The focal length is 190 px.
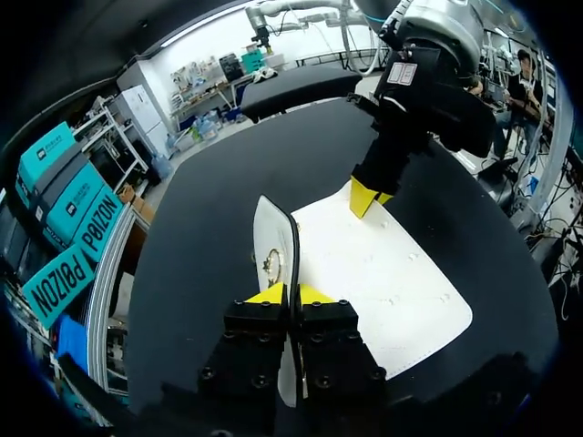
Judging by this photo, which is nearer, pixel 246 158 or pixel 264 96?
pixel 246 158

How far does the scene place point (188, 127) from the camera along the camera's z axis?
357.6cm

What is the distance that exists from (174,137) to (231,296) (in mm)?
4600

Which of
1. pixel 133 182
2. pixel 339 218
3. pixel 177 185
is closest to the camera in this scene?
pixel 339 218

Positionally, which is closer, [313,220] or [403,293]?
[403,293]

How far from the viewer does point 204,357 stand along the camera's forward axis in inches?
7.09

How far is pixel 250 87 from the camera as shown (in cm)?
138.8

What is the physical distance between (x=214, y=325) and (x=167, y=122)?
16.300ft

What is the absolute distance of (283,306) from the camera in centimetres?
9.5

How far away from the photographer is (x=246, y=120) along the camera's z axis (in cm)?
325.3

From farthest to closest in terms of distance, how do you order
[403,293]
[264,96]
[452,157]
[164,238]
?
[264,96] > [164,238] > [452,157] > [403,293]

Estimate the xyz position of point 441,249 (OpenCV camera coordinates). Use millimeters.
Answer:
(183, 40, 180)

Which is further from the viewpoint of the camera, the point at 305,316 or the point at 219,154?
the point at 219,154

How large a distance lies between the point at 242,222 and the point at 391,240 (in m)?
0.232

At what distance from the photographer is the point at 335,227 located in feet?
0.649

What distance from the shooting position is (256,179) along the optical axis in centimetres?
38.5

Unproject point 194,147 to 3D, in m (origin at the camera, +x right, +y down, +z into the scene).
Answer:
(-1.968, -1.433, 3.397)

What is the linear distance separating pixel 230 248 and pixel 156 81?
5.366 m

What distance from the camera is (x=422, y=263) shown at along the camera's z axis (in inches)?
5.43

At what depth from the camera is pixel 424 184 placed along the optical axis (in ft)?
0.812

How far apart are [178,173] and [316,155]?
50.3 cm

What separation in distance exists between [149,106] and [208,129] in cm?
182.5

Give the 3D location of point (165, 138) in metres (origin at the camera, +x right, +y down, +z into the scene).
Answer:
(-2.884, -1.800, 3.470)
